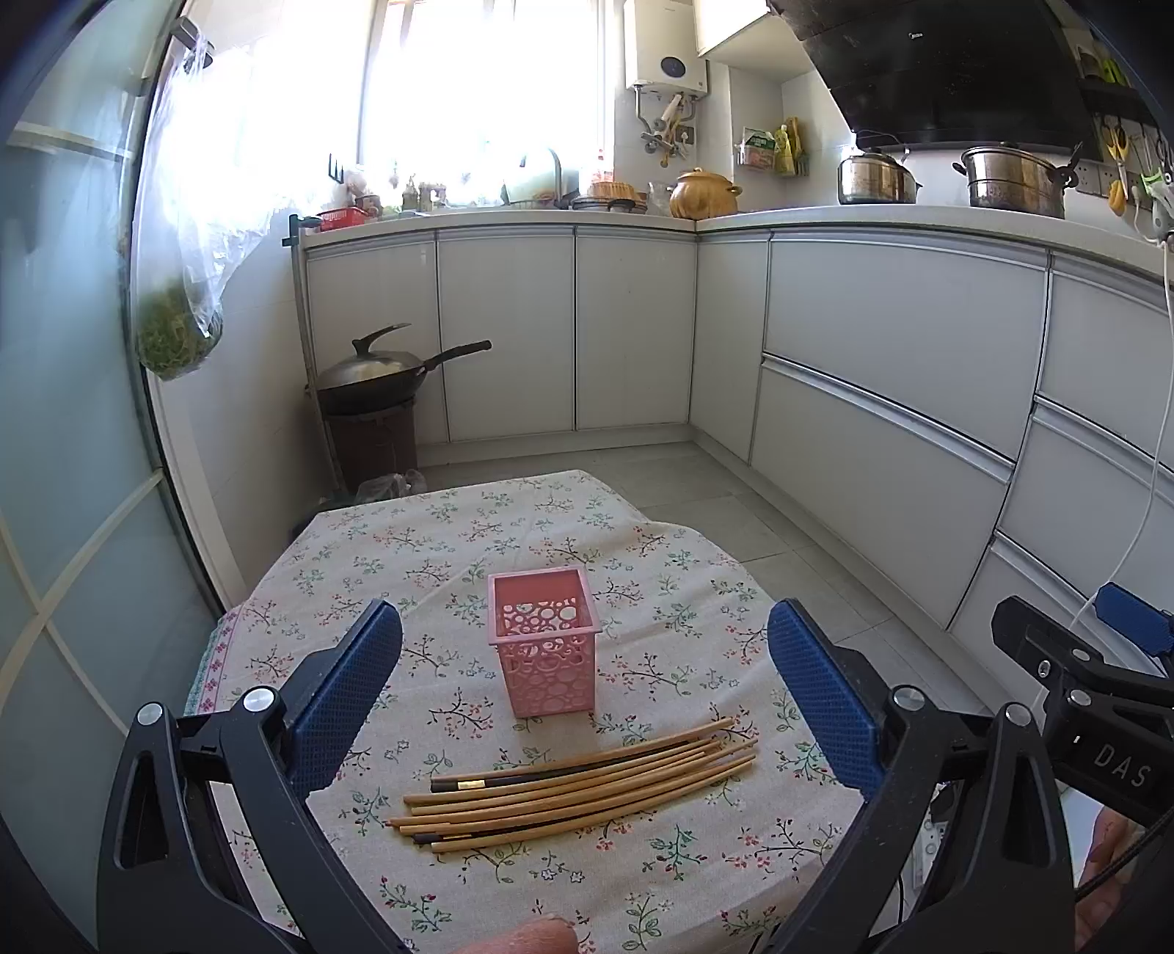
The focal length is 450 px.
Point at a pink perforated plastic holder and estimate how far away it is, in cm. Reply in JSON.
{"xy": [544, 617], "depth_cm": 35.1}
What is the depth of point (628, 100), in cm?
141.4
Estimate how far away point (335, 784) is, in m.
0.249
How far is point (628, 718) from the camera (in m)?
0.332
